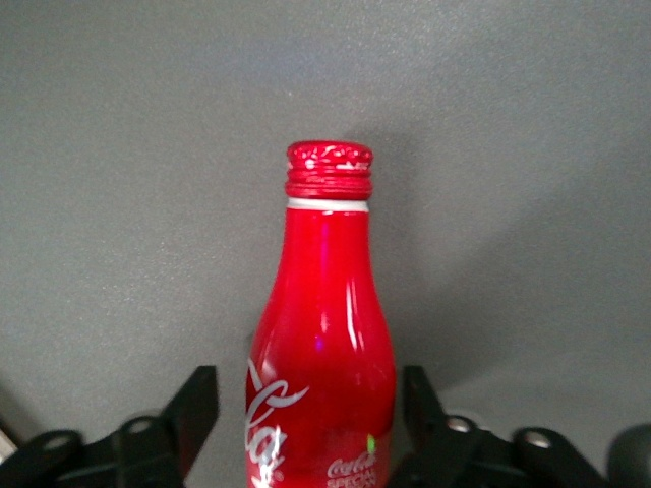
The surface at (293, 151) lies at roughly 121mm from the camera.
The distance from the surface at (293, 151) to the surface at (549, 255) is 104mm.
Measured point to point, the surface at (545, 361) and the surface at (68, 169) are 207mm apart.
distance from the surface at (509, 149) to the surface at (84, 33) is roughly 170mm
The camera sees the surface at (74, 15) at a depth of 152mm.
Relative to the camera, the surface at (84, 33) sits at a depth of 153mm.
